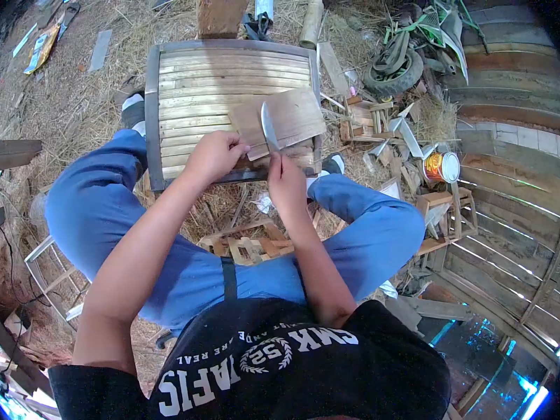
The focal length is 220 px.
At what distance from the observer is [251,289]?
42.0 centimetres

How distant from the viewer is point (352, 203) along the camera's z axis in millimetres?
628

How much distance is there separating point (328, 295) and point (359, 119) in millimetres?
893

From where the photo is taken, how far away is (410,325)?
1.215m

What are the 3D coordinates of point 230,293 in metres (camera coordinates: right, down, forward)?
(-0.098, 0.166, 0.399)

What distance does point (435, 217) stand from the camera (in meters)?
1.168

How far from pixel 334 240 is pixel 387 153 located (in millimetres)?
804

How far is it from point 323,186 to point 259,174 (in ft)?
1.190

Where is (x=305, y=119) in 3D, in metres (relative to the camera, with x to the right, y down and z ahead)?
(0.057, -0.194, 0.430)

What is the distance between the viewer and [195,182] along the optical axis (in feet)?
0.926

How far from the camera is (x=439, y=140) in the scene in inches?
36.65

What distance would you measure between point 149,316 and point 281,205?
13.30 inches

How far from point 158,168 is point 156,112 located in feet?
0.382

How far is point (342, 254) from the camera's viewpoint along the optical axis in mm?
489

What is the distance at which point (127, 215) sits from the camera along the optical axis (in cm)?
28.3

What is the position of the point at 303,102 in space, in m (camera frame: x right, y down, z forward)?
(0.052, -0.230, 0.420)

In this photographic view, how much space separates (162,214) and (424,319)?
72.27 inches

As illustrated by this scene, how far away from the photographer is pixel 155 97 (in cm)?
34.0
